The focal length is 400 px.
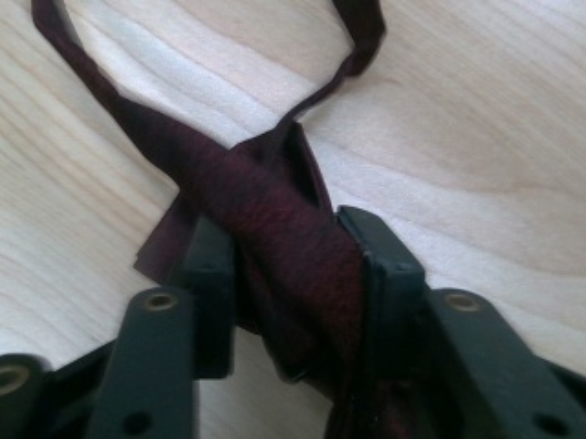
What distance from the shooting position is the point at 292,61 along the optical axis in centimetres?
11.7

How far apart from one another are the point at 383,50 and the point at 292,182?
0.053 metres

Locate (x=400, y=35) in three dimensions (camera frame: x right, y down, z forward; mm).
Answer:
(31, -54, 120)

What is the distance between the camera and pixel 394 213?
0.115 m

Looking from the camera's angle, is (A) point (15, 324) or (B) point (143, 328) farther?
(A) point (15, 324)

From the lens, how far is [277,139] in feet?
0.347

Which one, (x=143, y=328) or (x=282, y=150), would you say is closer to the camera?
(x=143, y=328)

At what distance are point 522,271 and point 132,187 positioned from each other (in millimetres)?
112

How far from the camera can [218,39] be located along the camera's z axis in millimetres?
116

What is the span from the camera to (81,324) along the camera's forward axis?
0.107m

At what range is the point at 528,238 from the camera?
0.117 meters

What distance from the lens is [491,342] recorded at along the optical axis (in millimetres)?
64

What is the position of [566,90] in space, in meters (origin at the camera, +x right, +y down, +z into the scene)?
(0.078, -0.037, 0.122)

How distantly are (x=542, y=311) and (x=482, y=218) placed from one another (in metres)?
0.030

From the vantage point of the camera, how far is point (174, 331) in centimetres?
6.2

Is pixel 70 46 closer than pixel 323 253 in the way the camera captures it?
No

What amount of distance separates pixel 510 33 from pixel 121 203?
0.405 ft
